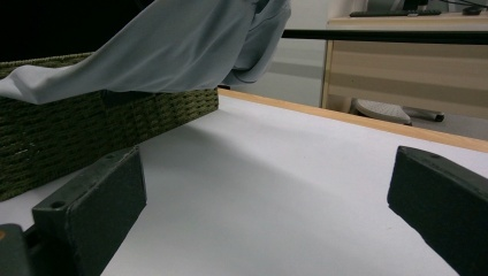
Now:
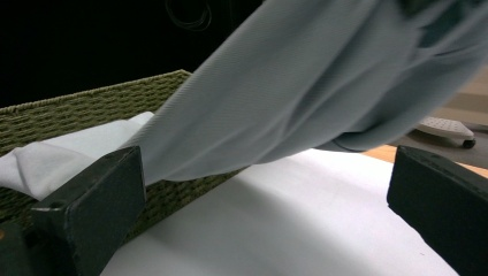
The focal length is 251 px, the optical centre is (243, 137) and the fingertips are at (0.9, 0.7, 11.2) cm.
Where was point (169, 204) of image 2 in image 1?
[130, 137]
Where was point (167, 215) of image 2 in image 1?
[129, 146]
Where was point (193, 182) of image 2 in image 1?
[149, 122]
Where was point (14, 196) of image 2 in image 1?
[12, 107]
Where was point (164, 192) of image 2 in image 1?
[125, 126]
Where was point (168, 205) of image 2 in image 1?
[129, 138]
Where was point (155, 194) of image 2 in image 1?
[118, 126]
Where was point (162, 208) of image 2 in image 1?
[124, 140]
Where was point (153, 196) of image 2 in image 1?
[116, 127]
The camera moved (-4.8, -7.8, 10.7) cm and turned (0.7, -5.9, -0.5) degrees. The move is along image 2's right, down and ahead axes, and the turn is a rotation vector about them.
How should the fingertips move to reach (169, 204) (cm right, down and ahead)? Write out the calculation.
Same point in image 1: (130, 137)
Lens distortion: small
With the camera's turn undone = (130, 137) rotated by (-0.7, 5.9, 0.5) degrees = (160, 139)
Disparity in y = 139 - 204 = -65 px
Pixels from centre = 139 - 137 = 2 px
Depth = (focal length * move down - pixels from centre * move ahead) / disparity = (251 * (-7.8) - 2 * 10.7) / (-65) = (-1957.8 - 21.4) / (-65) = -1979.2 / (-65) = 30.4 cm
Right of the camera = (x - centre x) * depth / focal length = (169 - 243) * 30.4 / 251 = -9.0 cm
Down from the camera = (y - centre y) * depth / focal length = (204 - 137) * 30.4 / 251 = 8.1 cm
Offset = (right, down, depth) - fingertips = (-9.0, 8.1, 30.4) - (0.9, 0.7, 11.2) = (-9.9, 7.4, 19.2) cm
Is that point where the fingertips would close? no
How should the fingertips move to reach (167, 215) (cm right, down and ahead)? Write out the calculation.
Same point in image 1: (129, 146)
Lens distortion: small
With the camera's turn undone = (129, 146) rotated by (-0.7, 5.9, 0.5) degrees = (159, 148)
Disparity in y = 148 - 215 = -67 px
Pixels from centre = 148 - 137 = 11 px
Depth = (focal length * move down - pixels from centre * move ahead) / disparity = (251 * (-7.8) - 11 * 10.7) / (-67) = (-1957.8 - 117.7) / (-67) = -2075.5 / (-67) = 31.0 cm
Right of the camera = (x - centre x) * depth / focal length = (167 - 243) * 31.0 / 251 = -9.4 cm
Down from the camera = (y - centre y) * depth / focal length = (215 - 137) * 31.0 / 251 = 9.6 cm
Offset = (right, down, depth) - fingertips = (-9.4, 9.6, 31.0) - (0.9, 0.7, 11.2) = (-10.3, 8.9, 19.8) cm
Is that point where the fingertips would close? no
